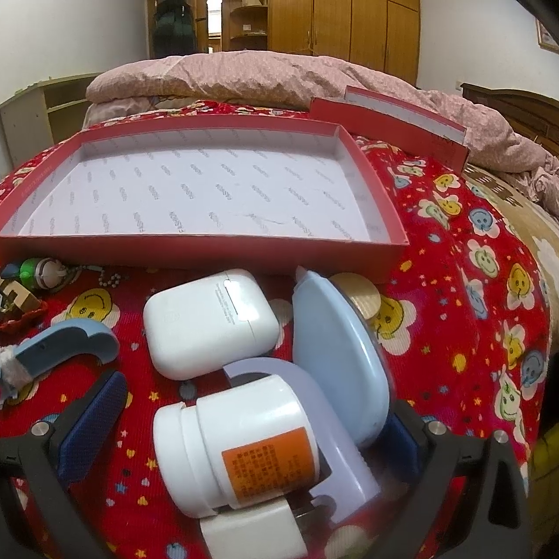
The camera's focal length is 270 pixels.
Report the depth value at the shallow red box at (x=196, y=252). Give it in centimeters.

12.6 centimeters

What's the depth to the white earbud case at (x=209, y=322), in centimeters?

10.7 centimeters

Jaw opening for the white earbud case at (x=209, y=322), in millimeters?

53 millimeters

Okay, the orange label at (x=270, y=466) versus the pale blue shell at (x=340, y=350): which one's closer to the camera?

the orange label

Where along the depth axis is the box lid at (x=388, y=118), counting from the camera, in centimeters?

29.8 centimeters

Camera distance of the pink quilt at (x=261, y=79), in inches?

22.2 inches

